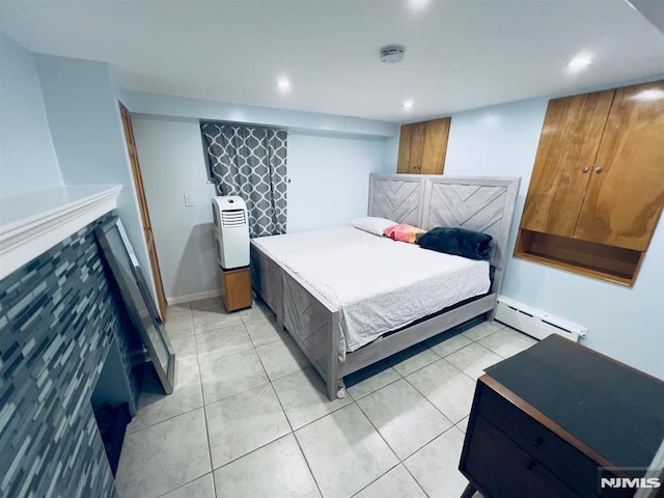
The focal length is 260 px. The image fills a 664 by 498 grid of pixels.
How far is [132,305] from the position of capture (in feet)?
5.48

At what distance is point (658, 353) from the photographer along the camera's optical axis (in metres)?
1.89

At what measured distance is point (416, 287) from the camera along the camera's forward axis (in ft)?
6.52

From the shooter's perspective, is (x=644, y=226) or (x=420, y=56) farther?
(x=644, y=226)

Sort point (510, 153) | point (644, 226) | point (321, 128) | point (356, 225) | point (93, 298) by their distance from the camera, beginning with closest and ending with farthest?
point (93, 298) < point (644, 226) < point (510, 153) < point (321, 128) < point (356, 225)

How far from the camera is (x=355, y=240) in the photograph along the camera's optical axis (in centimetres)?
319

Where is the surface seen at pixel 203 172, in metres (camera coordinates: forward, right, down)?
(2.85, -1.41, -0.84)

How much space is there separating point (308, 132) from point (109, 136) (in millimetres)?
2082

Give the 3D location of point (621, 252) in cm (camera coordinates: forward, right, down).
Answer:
(216, 241, 3)

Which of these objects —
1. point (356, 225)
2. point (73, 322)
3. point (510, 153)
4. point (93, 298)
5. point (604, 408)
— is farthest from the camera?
point (356, 225)

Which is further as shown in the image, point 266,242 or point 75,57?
point 266,242

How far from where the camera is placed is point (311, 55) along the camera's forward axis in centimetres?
154

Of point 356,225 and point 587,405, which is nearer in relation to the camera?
point 587,405

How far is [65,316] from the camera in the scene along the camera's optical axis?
3.44 ft

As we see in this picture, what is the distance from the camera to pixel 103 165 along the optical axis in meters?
1.80

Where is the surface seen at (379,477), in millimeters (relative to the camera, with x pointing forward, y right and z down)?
(1365, 248, 1202)

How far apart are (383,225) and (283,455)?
262 centimetres

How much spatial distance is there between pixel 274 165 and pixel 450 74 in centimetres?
201

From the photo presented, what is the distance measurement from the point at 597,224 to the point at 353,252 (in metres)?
2.01

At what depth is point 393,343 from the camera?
197 centimetres

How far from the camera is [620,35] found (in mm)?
1264

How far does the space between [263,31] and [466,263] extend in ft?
7.46

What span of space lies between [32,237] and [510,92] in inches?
121
